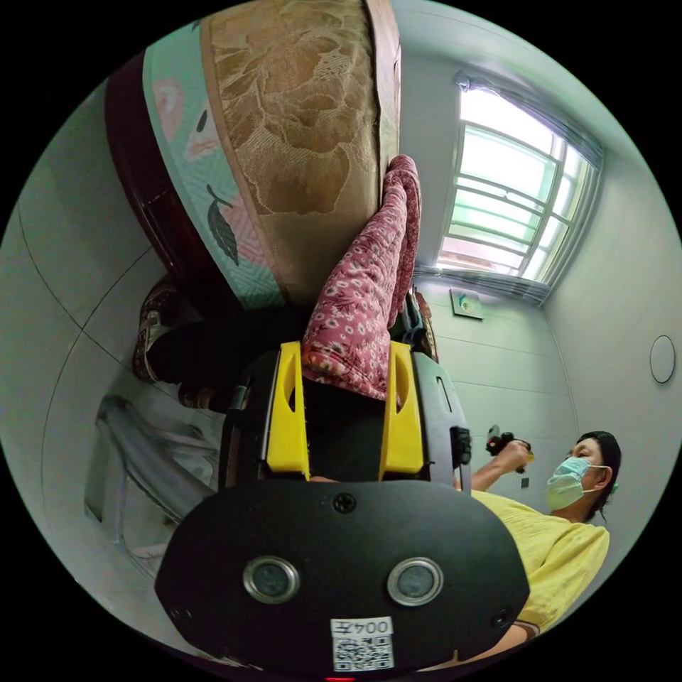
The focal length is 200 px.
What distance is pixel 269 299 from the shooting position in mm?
345

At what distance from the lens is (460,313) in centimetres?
237.6

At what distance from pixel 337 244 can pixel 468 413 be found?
2123 mm

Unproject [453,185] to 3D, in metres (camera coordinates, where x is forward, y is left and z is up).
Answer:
(1.560, -1.209, 1.779)

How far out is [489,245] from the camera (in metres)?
2.09

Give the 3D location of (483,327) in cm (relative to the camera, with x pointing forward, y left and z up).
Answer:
(224.6, -183.6, 26.0)

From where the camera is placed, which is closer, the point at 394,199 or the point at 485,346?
the point at 394,199

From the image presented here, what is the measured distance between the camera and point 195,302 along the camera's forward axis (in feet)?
1.73

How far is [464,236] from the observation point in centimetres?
212.1

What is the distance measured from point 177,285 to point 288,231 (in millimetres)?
479

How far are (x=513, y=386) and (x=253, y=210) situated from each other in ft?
8.83

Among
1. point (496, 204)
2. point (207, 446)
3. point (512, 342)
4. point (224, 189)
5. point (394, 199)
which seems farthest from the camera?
point (512, 342)

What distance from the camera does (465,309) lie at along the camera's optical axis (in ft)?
7.88

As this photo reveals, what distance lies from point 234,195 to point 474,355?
2.55 metres

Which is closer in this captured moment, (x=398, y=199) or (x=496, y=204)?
(x=398, y=199)

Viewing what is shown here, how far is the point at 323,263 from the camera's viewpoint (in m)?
0.28

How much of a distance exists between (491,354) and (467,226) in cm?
163.4

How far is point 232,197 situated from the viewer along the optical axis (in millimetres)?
180

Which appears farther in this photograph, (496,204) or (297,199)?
(496,204)

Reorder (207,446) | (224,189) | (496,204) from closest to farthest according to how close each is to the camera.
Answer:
(224,189) → (207,446) → (496,204)

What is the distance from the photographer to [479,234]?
2.03 m

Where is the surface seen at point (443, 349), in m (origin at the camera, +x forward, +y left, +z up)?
(2.162, -1.167, -0.024)

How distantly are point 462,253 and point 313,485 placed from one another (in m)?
3.17
